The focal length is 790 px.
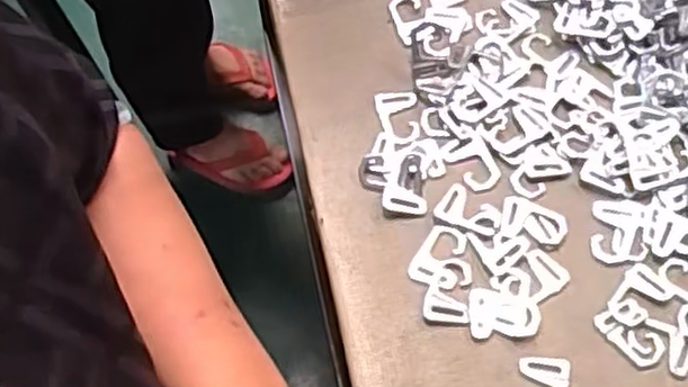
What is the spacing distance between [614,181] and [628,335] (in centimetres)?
10.6

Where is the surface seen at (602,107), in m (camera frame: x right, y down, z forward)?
(0.185, -0.062, 0.556)

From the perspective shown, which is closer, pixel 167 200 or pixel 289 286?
pixel 167 200

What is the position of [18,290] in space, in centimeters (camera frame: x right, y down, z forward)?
(-10.5, 3.1, 26.6)

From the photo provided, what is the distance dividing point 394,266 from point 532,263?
8.8 centimetres

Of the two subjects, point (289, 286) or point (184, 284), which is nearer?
point (184, 284)

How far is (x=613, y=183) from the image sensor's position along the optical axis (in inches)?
20.87

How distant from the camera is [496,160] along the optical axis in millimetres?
542

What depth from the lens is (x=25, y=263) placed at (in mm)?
267

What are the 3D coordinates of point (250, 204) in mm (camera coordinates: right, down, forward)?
(-169, 19, 1470)

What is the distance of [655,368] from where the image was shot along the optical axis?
0.481 metres

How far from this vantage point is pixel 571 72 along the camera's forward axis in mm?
573

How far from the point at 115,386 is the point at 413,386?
21.3 centimetres

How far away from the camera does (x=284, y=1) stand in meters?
0.615

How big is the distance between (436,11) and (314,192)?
0.174 meters

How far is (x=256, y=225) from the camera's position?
1.481m

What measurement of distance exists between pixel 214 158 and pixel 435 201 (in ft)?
3.104

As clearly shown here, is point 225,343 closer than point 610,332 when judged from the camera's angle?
Yes

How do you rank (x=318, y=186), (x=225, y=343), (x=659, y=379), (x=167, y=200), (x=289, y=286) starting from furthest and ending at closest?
(x=289, y=286), (x=318, y=186), (x=659, y=379), (x=167, y=200), (x=225, y=343)

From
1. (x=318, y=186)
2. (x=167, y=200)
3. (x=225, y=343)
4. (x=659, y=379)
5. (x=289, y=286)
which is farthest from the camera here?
(x=289, y=286)

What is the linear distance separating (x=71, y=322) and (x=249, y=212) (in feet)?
3.898

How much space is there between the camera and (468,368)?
48.1 cm

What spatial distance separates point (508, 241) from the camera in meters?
0.513
